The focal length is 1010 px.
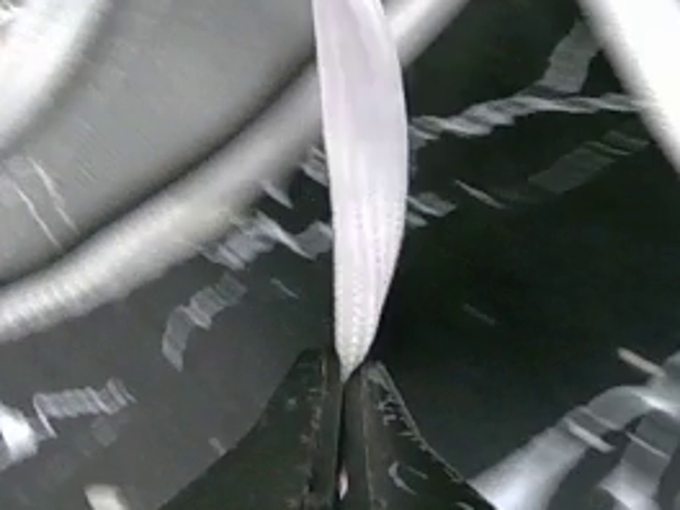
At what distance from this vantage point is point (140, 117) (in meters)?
0.12

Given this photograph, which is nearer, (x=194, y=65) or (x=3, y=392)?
(x=194, y=65)

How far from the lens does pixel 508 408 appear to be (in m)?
0.15

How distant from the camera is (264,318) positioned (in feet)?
0.53

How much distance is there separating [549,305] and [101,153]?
0.07 metres

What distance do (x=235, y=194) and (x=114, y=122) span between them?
21 mm

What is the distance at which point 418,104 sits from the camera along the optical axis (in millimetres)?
143

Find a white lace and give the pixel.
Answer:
(351, 88)

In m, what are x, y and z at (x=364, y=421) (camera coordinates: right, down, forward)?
(0.003, 0.019, 0.118)

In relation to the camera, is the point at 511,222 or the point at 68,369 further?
the point at 68,369

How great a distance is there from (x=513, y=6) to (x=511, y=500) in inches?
3.04

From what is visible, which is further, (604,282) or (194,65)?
(604,282)

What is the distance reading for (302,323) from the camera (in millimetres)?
159

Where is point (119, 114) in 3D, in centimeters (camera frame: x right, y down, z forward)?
(-2.6, -1.7, 12.0)

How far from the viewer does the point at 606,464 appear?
0.15 m

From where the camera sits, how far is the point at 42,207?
0.414 feet

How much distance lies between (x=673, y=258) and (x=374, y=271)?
0.04 meters

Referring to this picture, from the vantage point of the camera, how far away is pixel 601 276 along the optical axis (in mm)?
146
